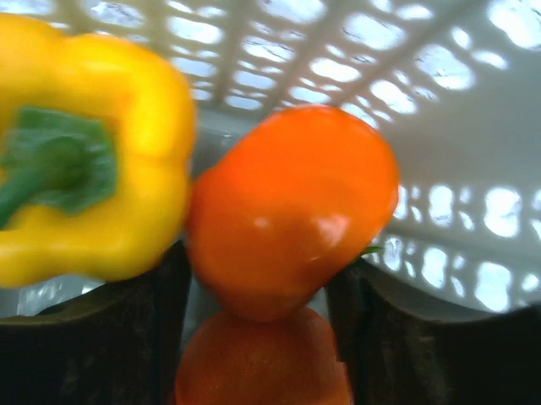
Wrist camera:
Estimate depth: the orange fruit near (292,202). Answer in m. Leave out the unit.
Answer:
0.104
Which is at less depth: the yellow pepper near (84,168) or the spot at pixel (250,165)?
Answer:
yellow pepper near (84,168)
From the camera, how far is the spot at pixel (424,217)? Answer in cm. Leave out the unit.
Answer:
20.1
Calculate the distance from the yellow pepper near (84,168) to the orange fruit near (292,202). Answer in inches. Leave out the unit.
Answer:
2.3
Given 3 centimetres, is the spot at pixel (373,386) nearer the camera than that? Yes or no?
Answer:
No.
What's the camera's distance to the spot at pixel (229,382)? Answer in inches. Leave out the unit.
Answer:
4.8
